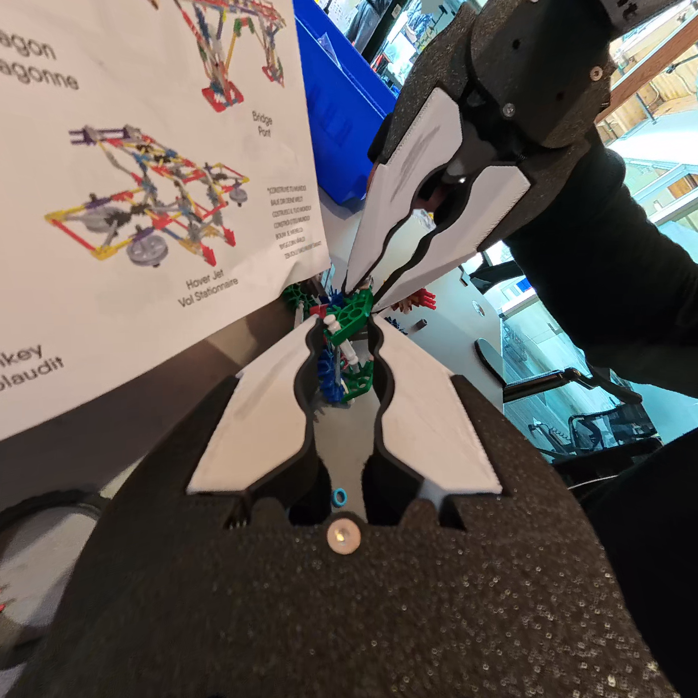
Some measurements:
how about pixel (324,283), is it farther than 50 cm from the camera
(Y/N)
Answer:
N
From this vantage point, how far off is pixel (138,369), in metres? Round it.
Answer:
0.07 m
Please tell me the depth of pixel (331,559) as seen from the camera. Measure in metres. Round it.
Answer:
0.05 m
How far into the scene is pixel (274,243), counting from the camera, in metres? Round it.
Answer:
0.11 m
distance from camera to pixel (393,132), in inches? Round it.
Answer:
5 in
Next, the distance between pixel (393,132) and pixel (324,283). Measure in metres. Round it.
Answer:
0.09 m
